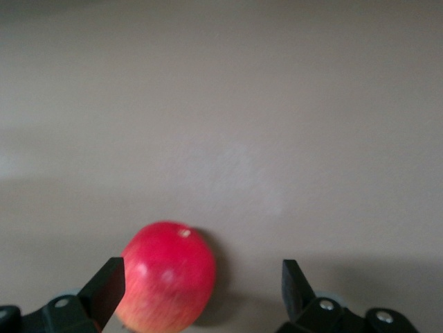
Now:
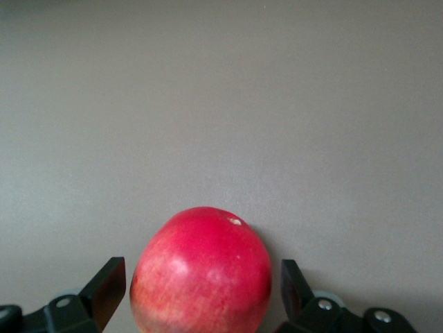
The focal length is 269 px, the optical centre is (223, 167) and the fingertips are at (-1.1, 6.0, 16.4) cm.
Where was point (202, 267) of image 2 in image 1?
[158, 271]
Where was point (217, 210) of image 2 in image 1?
[171, 225]
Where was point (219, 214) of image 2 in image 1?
[172, 228]
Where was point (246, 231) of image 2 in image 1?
[193, 239]
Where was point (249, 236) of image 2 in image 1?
[195, 244]
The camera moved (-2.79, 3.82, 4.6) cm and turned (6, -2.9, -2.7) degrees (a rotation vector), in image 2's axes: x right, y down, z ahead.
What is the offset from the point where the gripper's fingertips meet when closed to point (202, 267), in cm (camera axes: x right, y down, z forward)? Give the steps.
Match in image 1: (158, 271)
Lens distortion: small
Without the rotation = (158, 271) rotated by (-6, 2.9, 2.7) degrees = (164, 300)
Shift in x = 164 - 202 = -38 px
Pixels from centre = 164 - 223 = -59 px
Depth = (focal length × move right - pixels from centre × move ahead) / shift = (269 × (-2.79) - (-59) × 4.6) / (-38) = (-750.51 - (-271.4)) / (-38) = -479.11 / (-38) = 12.6 cm
Right of the camera = (x - centre x) × depth / focal length = (202 - 223) × 12.6 / 269 = -1.0 cm
Down from the camera = (y - centre y) × depth / focal length = (267 - 167) × 12.6 / 269 = 4.7 cm
Offset = (right, down, depth) - fingertips = (-1.0, 4.7, 12.6) - (-1.1, 6.0, 16.4) = (0.1, -1.3, -3.8) cm
Between the fingers? maybe
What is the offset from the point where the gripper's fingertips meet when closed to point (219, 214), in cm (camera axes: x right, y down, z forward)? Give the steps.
Match in image 1: (172, 228)
Lens distortion: small
Without the rotation = (172, 228) rotated by (-6, 2.9, 2.7) degrees = (181, 256)
Shift in y = 256 - 214 = 42 px
Pixels from centre = 256 - 167 = 89 px
Depth = (focal length × move down - pixels from centre × move ahead) / shift = (269 × 3.82 - 89 × 4.6) / 42 = (1027.58 - 409.4) / 42 = 618.18 / 42 = 14.7 cm
Right of the camera = (x - centre x) × depth / focal length = (219 - 223) × 14.7 / 269 = -0.2 cm
Down from the camera = (y - centre y) × depth / focal length = (214 - 167) × 14.7 / 269 = 2.6 cm
Offset = (right, down, depth) - fingertips = (-0.2, 2.6, 14.7) - (-1.1, 6.0, 16.4) = (0.9, -3.4, -1.7) cm
Between the fingers? no
